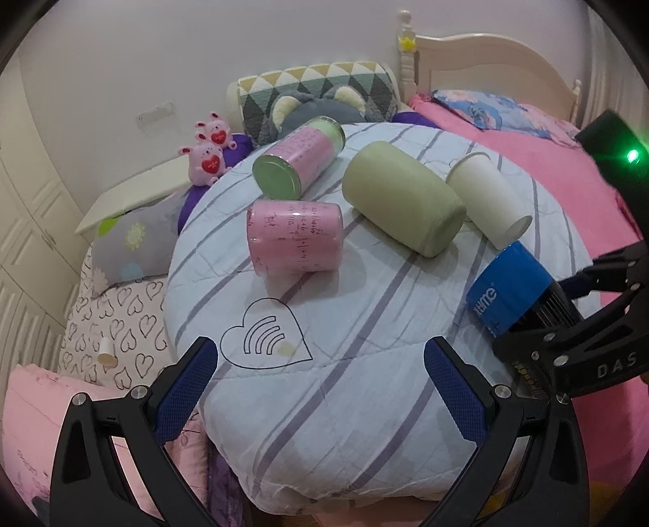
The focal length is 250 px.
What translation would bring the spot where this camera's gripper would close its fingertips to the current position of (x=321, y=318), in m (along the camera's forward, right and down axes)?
(0.057, 0.002, 0.004)

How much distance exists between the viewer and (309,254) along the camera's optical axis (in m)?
0.184

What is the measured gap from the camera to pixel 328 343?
0.571 ft

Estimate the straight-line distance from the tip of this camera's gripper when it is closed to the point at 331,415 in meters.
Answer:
0.063

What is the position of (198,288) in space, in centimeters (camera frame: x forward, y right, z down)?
(22.0, -11.5, 2.1)

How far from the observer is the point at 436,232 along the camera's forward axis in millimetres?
181

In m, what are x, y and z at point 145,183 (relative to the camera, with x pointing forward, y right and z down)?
(1.004, -0.886, -0.422)

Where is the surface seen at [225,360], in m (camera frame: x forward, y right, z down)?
(0.173, -0.072, 0.072)

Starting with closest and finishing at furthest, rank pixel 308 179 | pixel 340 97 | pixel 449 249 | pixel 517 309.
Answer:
pixel 517 309, pixel 449 249, pixel 308 179, pixel 340 97

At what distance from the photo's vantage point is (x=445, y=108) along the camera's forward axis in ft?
2.974

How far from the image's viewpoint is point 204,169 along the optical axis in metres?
0.587

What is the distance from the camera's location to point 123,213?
900mm

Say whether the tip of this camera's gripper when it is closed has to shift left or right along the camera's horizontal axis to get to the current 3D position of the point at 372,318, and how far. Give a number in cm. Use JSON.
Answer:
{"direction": "right", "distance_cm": 4.0}

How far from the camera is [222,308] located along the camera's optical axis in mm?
202

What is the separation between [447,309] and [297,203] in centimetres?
14.6

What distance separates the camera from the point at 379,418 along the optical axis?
0.136m

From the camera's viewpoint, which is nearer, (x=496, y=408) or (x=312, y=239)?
(x=496, y=408)

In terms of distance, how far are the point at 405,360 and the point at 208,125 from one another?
2.988ft

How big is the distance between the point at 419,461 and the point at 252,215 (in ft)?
0.676

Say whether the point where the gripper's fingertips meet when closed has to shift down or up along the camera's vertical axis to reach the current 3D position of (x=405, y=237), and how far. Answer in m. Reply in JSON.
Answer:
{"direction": "up", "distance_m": 0.059}

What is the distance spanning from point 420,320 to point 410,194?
0.100 meters

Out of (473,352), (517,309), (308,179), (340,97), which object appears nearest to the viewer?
(517,309)

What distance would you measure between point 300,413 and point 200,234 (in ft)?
0.746

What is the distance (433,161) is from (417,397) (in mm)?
326

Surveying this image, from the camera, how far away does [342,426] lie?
136 mm

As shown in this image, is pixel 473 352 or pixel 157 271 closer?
pixel 473 352

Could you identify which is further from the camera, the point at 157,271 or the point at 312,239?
the point at 157,271
